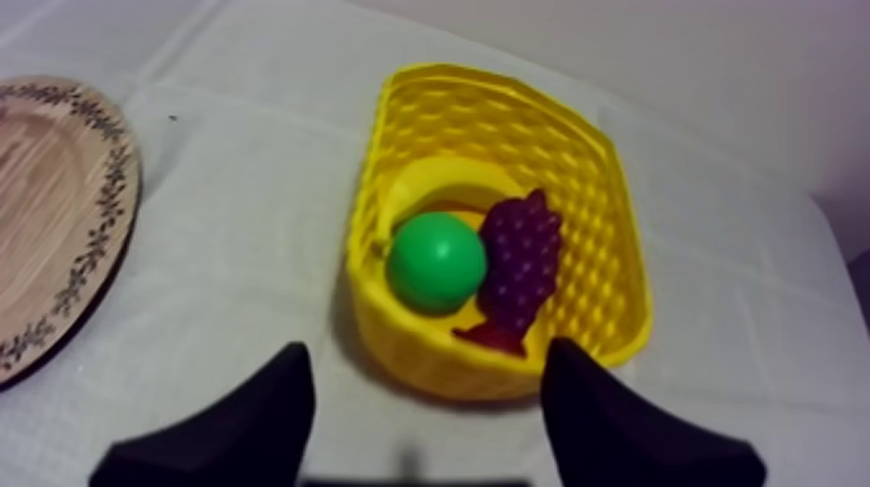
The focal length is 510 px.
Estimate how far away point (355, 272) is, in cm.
22.7
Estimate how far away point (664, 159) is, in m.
0.555
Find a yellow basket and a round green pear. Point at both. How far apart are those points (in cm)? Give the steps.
Yellow basket: at (610, 220), depth: about 34.3 cm
Round green pear: at (438, 262), depth: about 29.0 cm
Offset across the image: about 12.3 cm
Depth offset = 34.3 - 29.0 = 5.3 cm
Distance = sqrt(offset across the image^2 + depth offset^2) = sqrt(12.3^2 + 5.3^2) = 13.4 cm
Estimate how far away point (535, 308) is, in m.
0.342
